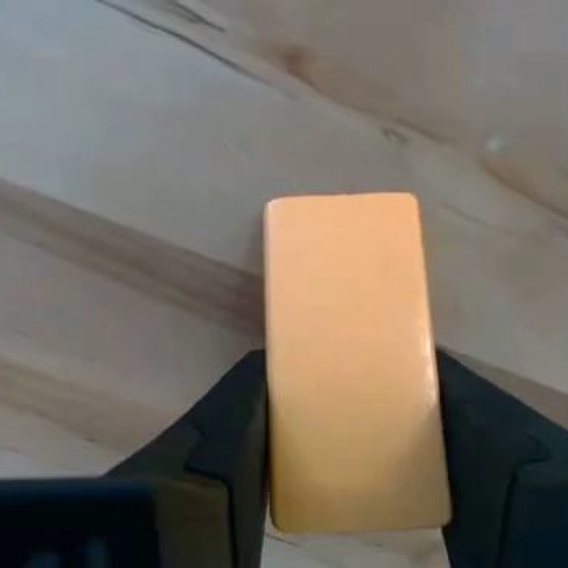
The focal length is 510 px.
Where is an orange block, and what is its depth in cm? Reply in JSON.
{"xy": [358, 480], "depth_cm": 8.3}
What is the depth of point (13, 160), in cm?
9.7
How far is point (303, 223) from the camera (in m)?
0.091
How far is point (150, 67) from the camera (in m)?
0.089
